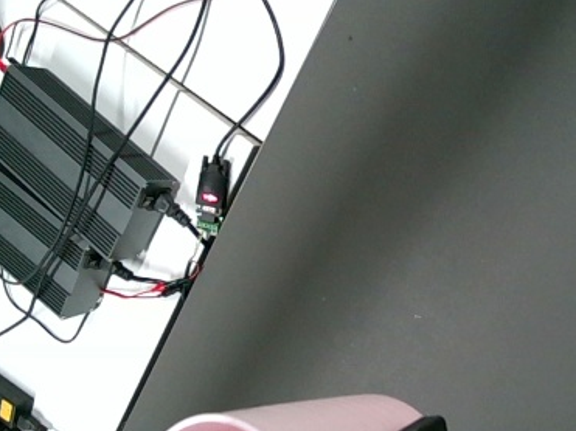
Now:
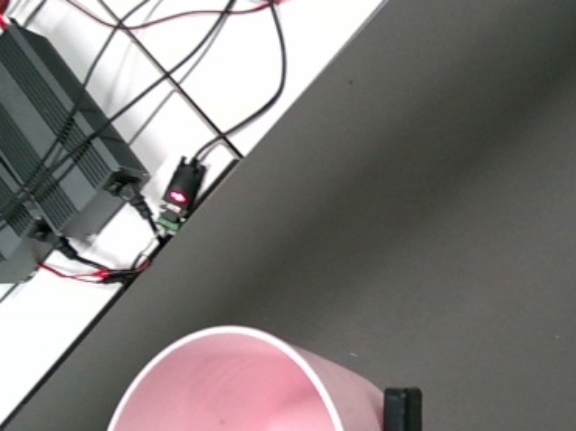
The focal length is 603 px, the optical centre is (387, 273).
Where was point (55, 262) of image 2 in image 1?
[115, 286]
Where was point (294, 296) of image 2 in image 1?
[346, 271]
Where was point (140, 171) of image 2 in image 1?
[168, 180]
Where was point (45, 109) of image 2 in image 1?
[64, 141]
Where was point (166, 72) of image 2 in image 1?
[167, 73]
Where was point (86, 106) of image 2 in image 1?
[100, 128]
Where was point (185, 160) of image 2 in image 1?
[208, 159]
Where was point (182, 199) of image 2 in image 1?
[214, 199]
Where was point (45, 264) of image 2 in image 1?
[108, 289]
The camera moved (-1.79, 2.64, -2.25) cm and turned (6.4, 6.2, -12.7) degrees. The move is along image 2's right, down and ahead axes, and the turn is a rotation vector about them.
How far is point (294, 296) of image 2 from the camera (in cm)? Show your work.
Match in image 1: (346, 271)
Lens distortion: small
With the camera's turn undone = (346, 271) rotated by (-6.4, -6.2, 12.7) degrees = (274, 322)
Disparity in y = 322 - 296 = 26 px
Pixels from centre = 322 - 273 = 49 px
Depth = (focal length × move down - pixels from centre × move ahead) / disparity = (603 × 2.64 - 49 × (-2.25)) / 26 = (1591.92 - (-110.25)) / 26 = 1702.17 / 26 = 65.5 cm
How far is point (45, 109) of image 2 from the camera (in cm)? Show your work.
Match in image 1: (64, 141)
Lens distortion: small
With the camera's turn undone = (64, 141) rotated by (-6.4, -6.2, 12.7) degrees = (17, 126)
Disparity in x = 17 - 45 = -28 px
Pixels from centre = 17 - 387 = -370 px
Depth = (focal length × move right - pixels from centre × move ahead) / disparity = (603 × (-1.79) - (-370) × (-2.25)) / (-28) = (-1079.37 - 832.5) / (-28) = -1911.87 / (-28) = 68.3 cm
